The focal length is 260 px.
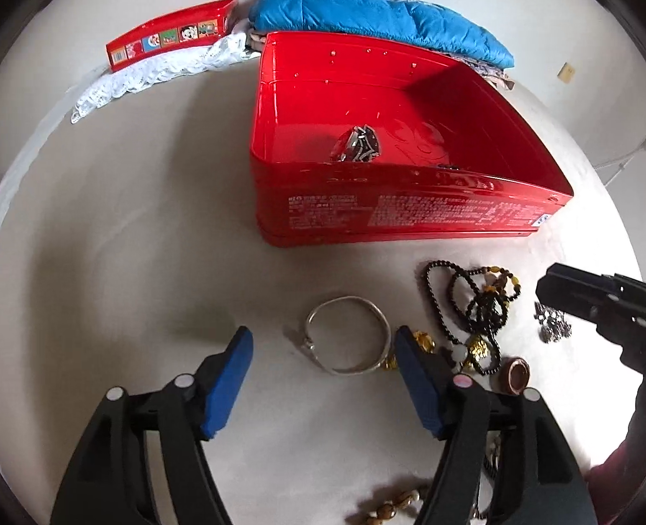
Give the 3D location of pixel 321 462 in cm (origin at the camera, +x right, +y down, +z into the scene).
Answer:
(-0.1, 10.4, 10.4)

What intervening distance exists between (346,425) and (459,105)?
36.0 cm

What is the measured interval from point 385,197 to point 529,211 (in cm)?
12.6

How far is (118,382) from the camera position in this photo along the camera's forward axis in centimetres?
10.5

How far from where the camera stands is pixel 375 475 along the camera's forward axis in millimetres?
102

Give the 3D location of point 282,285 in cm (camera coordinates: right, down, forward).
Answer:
(-2.3, 1.3, 14.4)

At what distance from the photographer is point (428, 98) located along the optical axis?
267 mm

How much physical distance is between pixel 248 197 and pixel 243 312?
0.08m

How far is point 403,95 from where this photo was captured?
0.857 ft

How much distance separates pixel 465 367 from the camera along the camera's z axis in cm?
13.1

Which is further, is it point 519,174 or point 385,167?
point 519,174

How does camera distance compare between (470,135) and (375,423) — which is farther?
(470,135)

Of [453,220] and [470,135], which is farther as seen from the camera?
[470,135]

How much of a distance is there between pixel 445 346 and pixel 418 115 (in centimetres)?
24.5

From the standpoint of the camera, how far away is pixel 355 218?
0.14 metres

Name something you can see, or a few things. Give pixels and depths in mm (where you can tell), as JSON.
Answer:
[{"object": "thin silver bangle", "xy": [347, 334]}, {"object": "pale cloth-covered bench", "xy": [134, 243], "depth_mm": 143}, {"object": "gold charm", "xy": [423, 340]}, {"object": "white lace cloth", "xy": [155, 72]}]

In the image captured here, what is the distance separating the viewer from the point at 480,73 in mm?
310

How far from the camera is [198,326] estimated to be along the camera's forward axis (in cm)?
12.8
